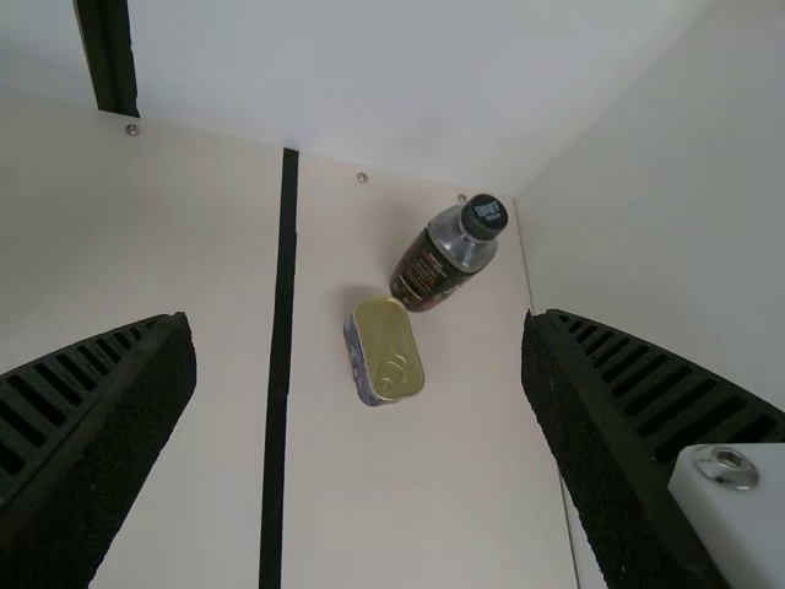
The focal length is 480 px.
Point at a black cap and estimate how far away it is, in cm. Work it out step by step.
Pixel: (483, 215)
Edge pixels: (467, 201), (499, 233)
Apparent span = √((499 − 467)² + (233 − 201)²) = 45 px
Actual span ≈ 3.8 cm
Distance = focal length × actual span / apparent span = 480 × 3.8 / 45 = 40.5 cm
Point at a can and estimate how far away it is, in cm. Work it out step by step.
Pixel: (388, 374)
Edge pixels: (368, 300), (395, 401)
Apparent span = √((395 − 368)² + (401 − 300)²) = 105 px
Actual span ≈ 10.1 cm
Distance = focal length × actual span / apparent span = 480 × 10.1 / 105 = 46.2 cm
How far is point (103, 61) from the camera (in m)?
0.45
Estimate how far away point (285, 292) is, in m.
0.50
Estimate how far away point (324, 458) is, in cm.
44.4
